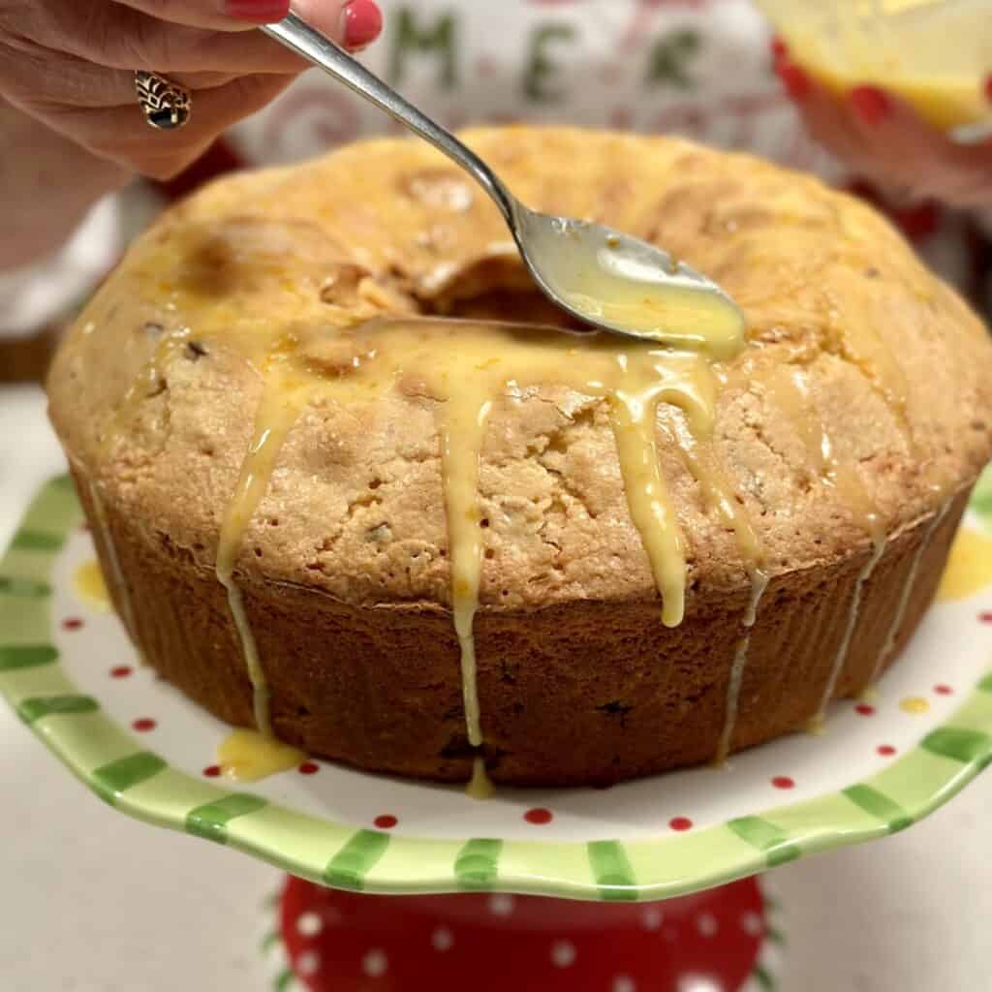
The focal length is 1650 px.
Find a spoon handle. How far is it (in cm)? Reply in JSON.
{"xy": [387, 102], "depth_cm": 39.3}
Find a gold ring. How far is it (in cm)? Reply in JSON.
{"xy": [162, 101], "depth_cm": 40.7}
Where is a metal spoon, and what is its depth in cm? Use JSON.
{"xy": [564, 244], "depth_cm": 44.0}
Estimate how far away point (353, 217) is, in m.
0.515
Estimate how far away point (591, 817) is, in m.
0.414
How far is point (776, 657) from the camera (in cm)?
42.9
